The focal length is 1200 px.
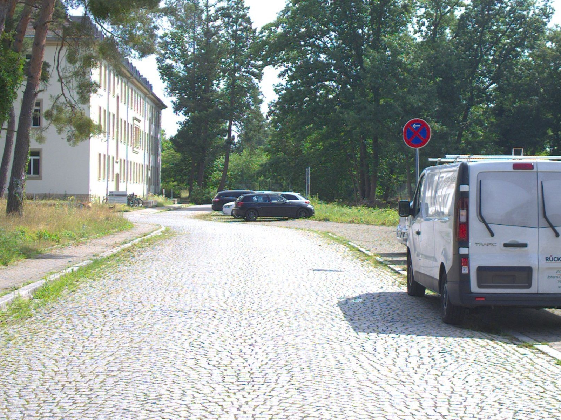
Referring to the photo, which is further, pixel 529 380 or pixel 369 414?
pixel 529 380

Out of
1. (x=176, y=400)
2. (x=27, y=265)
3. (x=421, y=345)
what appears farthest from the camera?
(x=27, y=265)

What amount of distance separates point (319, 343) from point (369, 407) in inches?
122

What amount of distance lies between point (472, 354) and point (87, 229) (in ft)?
74.1

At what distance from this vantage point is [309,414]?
7.83 meters

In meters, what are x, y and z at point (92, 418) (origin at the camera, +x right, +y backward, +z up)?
(-1.19, -7.58, -1.31)

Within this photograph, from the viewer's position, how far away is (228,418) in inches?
303

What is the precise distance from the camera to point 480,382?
30.5 feet

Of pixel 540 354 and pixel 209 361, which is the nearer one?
pixel 209 361

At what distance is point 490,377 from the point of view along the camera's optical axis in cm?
972

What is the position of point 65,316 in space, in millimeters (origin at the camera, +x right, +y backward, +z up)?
(-2523, -14088, -1239)

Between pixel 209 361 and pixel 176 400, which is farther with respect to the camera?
pixel 209 361

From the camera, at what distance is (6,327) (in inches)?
511

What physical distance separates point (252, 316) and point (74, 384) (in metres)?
4.72

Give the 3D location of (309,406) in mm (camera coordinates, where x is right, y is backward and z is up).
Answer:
(198, -8214, -1335)

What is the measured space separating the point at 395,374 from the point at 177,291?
7593 mm

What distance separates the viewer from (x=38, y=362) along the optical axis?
1010 centimetres

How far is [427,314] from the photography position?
47.8ft

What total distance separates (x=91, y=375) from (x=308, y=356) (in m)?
1.99

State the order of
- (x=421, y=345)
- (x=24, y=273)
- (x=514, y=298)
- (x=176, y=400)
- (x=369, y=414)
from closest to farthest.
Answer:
(x=369, y=414)
(x=176, y=400)
(x=421, y=345)
(x=514, y=298)
(x=24, y=273)

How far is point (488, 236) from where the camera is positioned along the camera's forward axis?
1344 centimetres

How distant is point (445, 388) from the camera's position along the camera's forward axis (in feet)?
29.5

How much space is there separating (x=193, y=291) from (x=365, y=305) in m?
2.81
